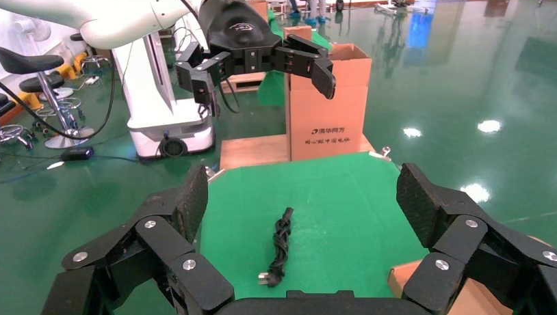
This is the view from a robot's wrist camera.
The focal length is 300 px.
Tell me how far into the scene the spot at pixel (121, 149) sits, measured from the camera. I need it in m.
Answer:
2.053 metres
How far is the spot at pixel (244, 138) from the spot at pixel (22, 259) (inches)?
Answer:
51.1 inches
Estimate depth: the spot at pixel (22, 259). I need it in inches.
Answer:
53.1 inches
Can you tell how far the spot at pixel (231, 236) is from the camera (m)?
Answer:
0.735 metres
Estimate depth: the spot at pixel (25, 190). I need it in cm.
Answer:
174.4 centimetres
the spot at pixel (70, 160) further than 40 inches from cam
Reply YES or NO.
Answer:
YES
